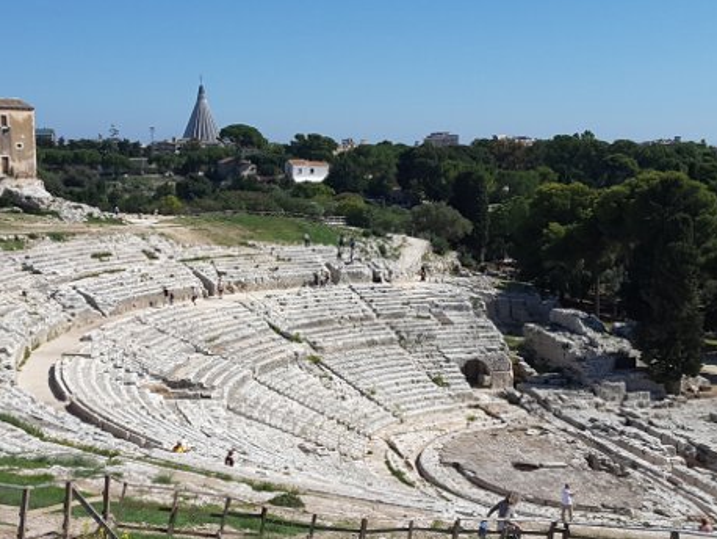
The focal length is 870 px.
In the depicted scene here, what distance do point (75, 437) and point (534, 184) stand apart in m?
60.4

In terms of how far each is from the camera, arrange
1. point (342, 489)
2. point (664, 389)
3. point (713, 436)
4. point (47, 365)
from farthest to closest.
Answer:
point (664, 389)
point (713, 436)
point (47, 365)
point (342, 489)

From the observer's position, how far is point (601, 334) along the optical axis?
38365 mm

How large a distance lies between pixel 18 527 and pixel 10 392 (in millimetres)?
11842

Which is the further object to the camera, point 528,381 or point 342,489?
point 528,381

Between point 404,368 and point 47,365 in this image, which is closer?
point 47,365

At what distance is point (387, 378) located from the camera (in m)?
32.0

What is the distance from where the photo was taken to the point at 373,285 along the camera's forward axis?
40.4 metres

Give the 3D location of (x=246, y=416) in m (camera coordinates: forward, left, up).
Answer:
(24.63, 3.22, -4.22)

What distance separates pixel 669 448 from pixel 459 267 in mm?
23939

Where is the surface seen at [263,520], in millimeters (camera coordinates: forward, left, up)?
(11286, 1250, -3318)

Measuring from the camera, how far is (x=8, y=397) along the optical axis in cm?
1912

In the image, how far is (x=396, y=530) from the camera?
1151 cm

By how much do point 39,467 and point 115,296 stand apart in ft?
60.6

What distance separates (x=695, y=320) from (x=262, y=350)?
51.3 ft

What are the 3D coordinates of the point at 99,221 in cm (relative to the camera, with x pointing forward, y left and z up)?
(4097, 1253, 231)

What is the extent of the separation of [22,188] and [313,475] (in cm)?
2919

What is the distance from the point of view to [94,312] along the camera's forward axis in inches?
1151

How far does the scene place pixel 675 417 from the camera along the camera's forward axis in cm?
2976

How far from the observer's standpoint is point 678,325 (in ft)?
106

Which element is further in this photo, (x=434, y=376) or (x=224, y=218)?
(x=224, y=218)

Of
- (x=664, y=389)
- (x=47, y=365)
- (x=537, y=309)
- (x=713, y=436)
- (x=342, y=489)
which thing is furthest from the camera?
(x=537, y=309)

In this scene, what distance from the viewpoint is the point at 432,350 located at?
1387 inches
